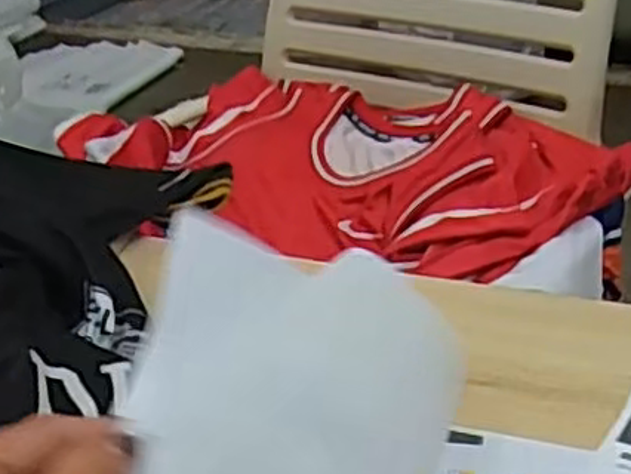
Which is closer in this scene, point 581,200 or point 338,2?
point 581,200

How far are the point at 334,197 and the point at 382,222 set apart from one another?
74mm

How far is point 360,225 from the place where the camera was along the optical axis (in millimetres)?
932

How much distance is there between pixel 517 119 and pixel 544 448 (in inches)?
20.28

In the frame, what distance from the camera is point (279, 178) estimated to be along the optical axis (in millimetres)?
1028

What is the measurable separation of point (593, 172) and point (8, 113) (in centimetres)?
154.1

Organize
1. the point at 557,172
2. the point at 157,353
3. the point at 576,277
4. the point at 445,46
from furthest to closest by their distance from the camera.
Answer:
the point at 445,46 > the point at 557,172 > the point at 576,277 > the point at 157,353

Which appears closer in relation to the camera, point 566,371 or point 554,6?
point 566,371

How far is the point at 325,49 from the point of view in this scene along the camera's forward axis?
1151mm

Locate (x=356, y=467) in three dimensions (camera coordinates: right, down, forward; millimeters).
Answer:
(18, 100, 404)

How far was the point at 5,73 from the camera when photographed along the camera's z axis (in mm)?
2059

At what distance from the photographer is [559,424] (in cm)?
55.0

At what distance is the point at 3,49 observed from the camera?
80.60 inches

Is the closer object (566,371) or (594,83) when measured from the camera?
(566,371)

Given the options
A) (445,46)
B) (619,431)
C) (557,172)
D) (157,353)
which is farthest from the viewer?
(445,46)

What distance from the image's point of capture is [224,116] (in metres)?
1.149

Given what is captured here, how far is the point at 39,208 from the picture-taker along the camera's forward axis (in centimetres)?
67.6

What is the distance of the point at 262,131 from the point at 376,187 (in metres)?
0.218

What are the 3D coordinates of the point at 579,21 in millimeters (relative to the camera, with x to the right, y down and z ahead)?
(269, -220, 955)

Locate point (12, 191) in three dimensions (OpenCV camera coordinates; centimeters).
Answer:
(-21.5, -3.2, 67.6)

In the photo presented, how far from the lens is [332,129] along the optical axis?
1.071m

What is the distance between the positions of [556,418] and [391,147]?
0.475m

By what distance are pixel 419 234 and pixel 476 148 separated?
0.139 m
